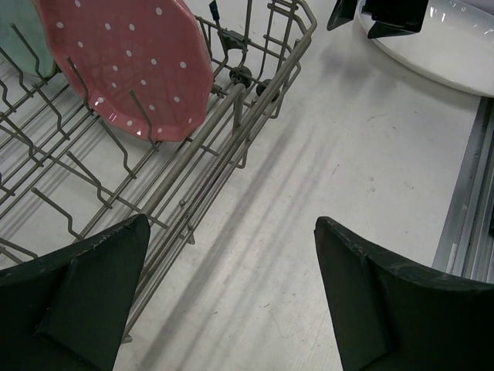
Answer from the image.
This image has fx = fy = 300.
Relative to the pink dotted plate at [143, 46], how far left/right, up/down and forward/back is the mint-green plate at [18, 11], using the camera's directions? -> left by 142 mm; up by 49 mm; forward by 24 mm
Could you work out how the rack at [76, 175] must move to reach the pink dotted plate at [143, 46], in terms of the camera's left/right, up/down and forward/back? -> right by 115 mm; up by 125 mm; back by 87 mm
